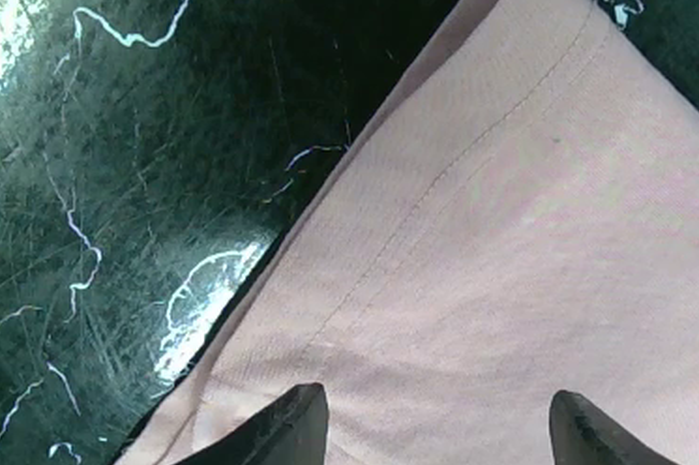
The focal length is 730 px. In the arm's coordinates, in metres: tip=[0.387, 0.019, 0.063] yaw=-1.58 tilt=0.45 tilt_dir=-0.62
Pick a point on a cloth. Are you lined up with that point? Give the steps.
Cloth: pixel (538, 227)
Where the gripper would land: (392, 302)
Gap right in the image ~ 0.039 m
Gap up in the image ~ 0.017 m
Image right, in the arm's axes = (cos(yaw), sin(yaw)) = (cos(-1.58), sin(-1.58)) = (-0.009, -1.000)
Image up, in the arm's axes = (-sin(yaw), cos(yaw)) = (1.000, -0.009)
Move = gap right * image right + gap up * image up = 0.039 * (-0.009, -1.000) + 0.017 * (1.000, -0.009) = (0.017, -0.039) m
Goal = tip + move = (0.387, 0.019) + (0.017, -0.039) = (0.404, -0.020) m
Distance to move = sqrt(0.017**2 + (-0.039)**2) = 0.043 m
Lined up (within 0.02 m)? 0.043 >= 0.02, so no
